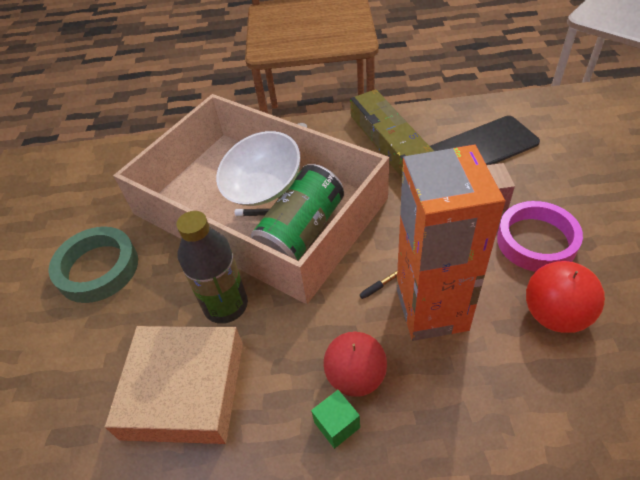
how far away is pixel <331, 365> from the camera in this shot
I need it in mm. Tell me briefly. It's 517 millimeters away.
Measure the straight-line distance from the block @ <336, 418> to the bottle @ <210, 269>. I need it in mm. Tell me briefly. It's about 194 millimeters.
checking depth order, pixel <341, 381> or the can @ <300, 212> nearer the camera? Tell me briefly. That would be pixel <341, 381>.
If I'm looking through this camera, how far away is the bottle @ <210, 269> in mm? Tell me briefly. Approximately 537 millimeters.
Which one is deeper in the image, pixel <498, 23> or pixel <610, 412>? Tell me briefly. Pixel <498, 23> is farther.
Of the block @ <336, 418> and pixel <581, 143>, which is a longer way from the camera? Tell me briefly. Pixel <581, 143> lies farther out.
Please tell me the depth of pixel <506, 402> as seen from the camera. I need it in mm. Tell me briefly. The depth is 529 millimeters.
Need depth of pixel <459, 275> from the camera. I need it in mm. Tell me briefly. Depth: 495 millimeters.
